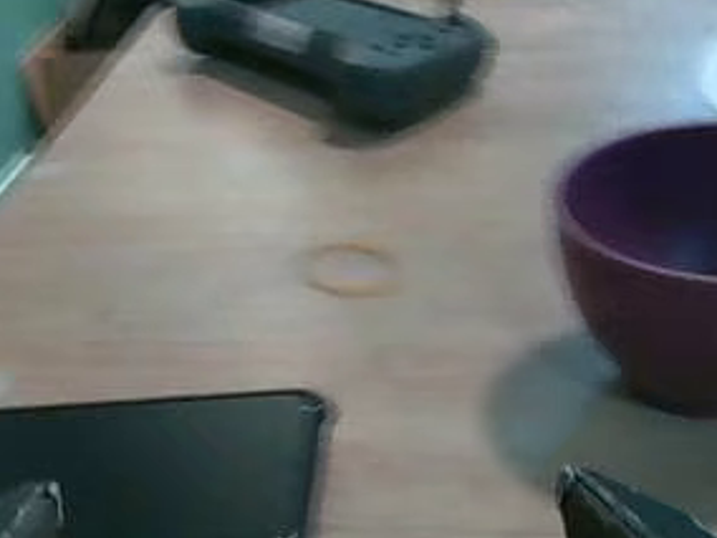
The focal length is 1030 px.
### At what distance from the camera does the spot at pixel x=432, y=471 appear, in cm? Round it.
33 cm.

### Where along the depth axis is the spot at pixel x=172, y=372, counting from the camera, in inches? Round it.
About 15 in from the camera.

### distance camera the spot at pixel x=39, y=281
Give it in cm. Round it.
The spot at pixel x=39, y=281 sits about 46 cm away.

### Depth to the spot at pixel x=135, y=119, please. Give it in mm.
I'd say 604 mm.

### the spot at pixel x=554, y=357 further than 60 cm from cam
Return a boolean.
False

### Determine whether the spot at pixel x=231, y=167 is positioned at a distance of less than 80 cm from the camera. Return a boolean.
True

